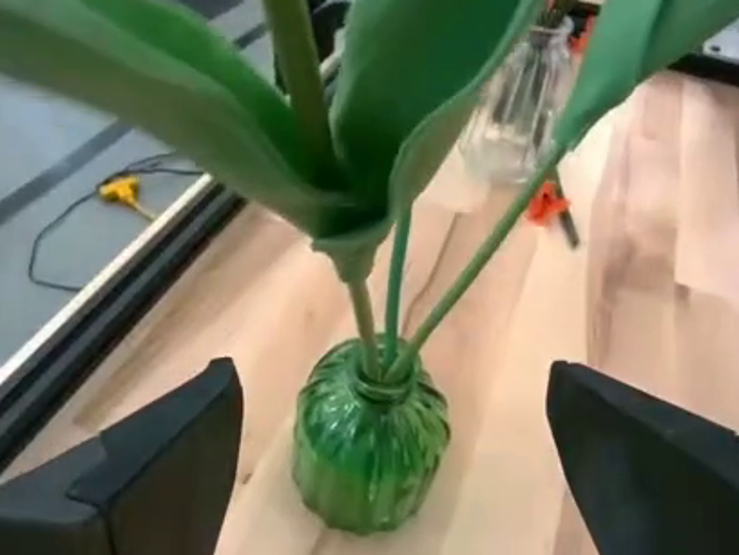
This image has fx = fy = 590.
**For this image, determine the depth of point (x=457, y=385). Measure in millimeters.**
304 mm

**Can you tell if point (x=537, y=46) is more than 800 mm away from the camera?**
no

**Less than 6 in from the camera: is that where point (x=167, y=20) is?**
yes

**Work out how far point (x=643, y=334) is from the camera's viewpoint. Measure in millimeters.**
344 mm

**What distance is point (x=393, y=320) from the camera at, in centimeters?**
21.5 cm

